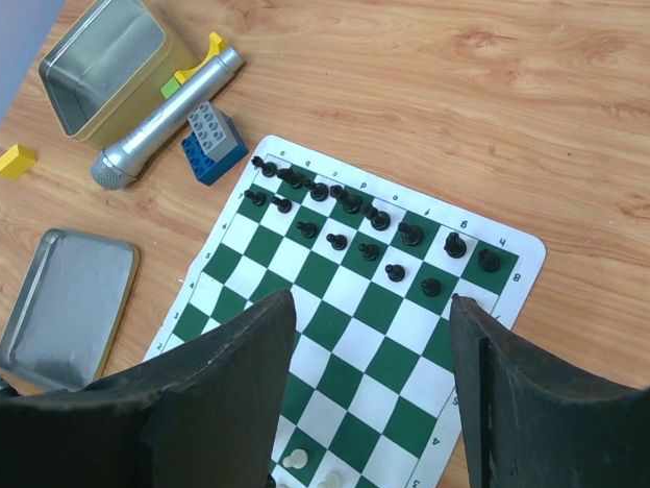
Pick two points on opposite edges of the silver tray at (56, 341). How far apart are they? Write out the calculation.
Real size ≈ 18.9 cm
Edges: (40, 385), (95, 236)
Size in the image = √((95 - 40)² + (385 - 236)²) = 159 px
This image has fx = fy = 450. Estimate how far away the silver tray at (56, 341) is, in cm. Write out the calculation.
Distance from the camera = focal length × real size / size in the image = 450 × 18.9 / 159 = 53.5 cm
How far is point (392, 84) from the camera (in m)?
0.465
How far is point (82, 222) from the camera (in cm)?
58.7
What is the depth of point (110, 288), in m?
0.532
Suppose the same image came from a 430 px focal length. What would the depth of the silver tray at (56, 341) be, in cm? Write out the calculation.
Distance from the camera = focal length × real size / size in the image = 430 × 18.9 / 159 = 51.1 cm
